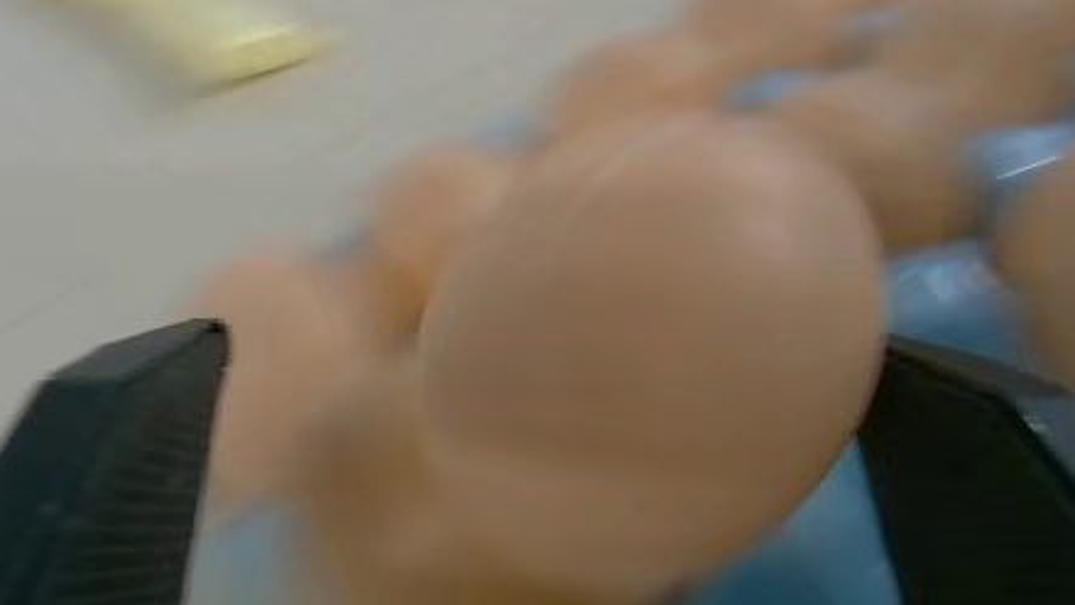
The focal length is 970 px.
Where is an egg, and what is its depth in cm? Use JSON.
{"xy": [650, 349], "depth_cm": 7.9}
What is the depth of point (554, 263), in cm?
8.3
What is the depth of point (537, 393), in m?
0.084
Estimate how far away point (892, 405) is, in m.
0.084
